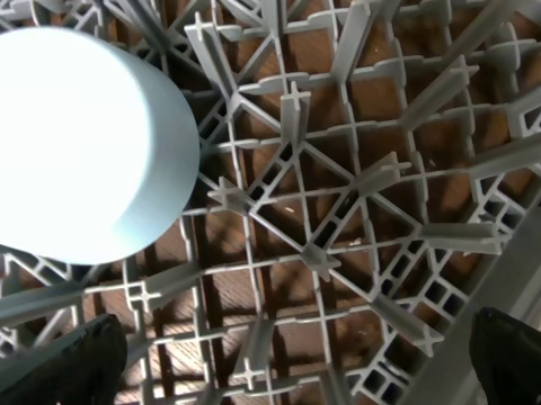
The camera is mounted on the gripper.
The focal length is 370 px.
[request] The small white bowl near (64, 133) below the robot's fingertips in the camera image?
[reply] No.
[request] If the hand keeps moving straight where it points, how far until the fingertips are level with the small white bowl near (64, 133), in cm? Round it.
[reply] 8 cm.
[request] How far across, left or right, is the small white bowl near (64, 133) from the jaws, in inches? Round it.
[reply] Left 4 in.
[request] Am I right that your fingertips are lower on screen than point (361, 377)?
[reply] No.
